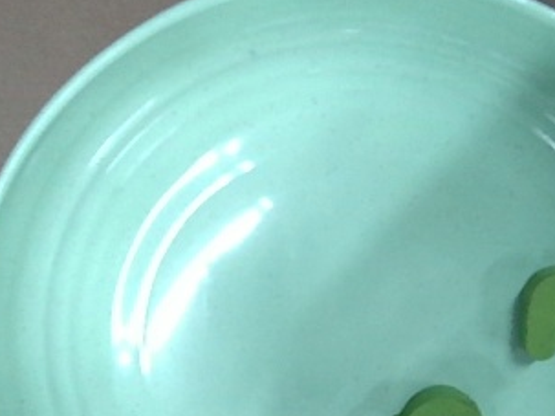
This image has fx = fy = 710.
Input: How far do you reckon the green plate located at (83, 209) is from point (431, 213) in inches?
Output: 3.6 inches
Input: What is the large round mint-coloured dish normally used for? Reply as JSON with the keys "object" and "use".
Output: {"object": "dish", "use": "holding or serving food"}
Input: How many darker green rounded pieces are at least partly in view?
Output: Two pieces.
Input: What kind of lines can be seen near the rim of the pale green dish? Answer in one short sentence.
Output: Faint curved rings follow the shape of the rim.
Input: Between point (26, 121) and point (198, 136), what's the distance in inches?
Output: 1.9 inches
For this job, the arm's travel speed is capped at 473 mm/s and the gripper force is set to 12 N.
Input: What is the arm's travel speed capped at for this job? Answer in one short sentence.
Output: The arm's travel speed is capped at 473 mm/s.
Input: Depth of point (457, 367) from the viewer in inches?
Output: 7.5 inches
